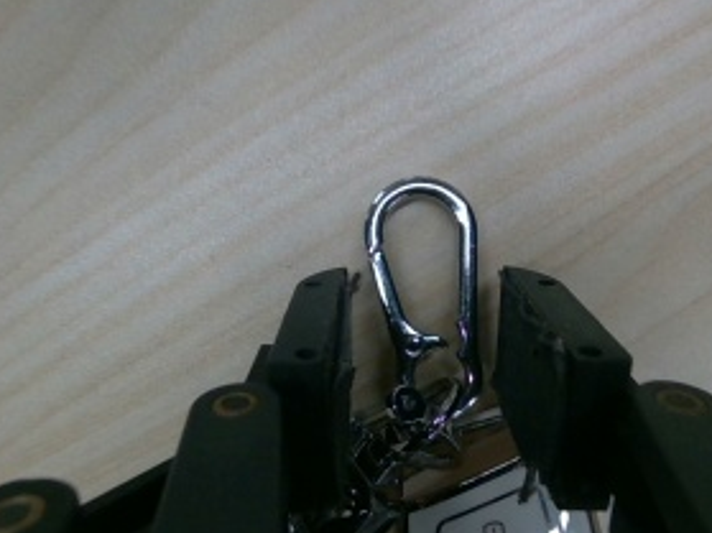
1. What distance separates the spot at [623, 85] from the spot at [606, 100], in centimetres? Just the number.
0.5
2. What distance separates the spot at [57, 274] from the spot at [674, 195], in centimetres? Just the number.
12.8
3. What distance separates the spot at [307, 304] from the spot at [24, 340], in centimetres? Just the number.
7.3
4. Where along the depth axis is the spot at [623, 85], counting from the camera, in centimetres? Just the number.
10.8
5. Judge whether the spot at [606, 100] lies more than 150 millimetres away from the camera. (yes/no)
No.
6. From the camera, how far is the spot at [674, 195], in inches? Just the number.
4.3
